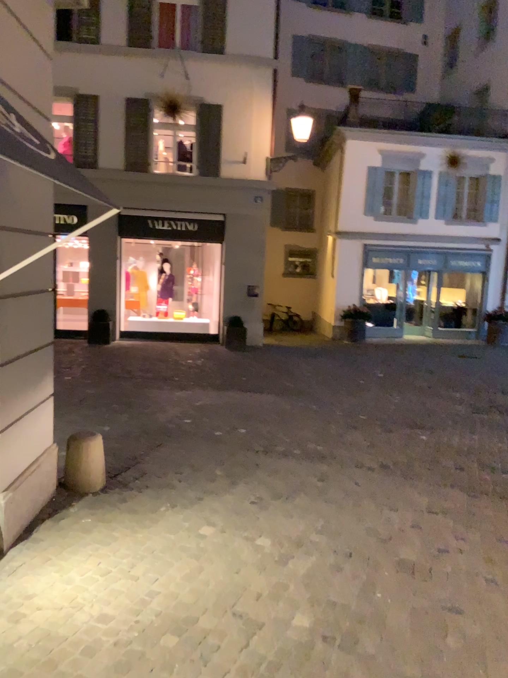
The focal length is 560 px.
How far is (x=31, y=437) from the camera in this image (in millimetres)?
3828

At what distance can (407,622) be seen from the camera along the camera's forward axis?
2.90 meters

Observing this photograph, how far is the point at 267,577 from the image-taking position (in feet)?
10.7

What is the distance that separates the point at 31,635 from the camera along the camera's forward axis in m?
2.61

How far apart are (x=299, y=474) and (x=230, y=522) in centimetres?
113

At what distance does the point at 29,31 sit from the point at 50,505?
3182mm

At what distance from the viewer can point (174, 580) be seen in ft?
10.4

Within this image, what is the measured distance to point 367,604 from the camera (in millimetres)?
3047

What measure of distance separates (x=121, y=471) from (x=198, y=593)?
1.96 m

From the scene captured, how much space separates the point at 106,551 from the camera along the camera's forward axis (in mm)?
3455

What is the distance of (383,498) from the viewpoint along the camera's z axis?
457 cm

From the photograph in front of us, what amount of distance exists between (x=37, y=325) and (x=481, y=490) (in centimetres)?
385

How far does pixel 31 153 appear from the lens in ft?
6.97

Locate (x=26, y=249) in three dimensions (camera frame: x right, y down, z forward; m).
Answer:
(-1.50, -0.55, 3.72)

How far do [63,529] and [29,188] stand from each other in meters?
2.25

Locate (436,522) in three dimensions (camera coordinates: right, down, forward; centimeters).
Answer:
(137, 142, 420)

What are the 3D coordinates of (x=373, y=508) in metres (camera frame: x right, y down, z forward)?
(0.93, 1.37, 4.36)
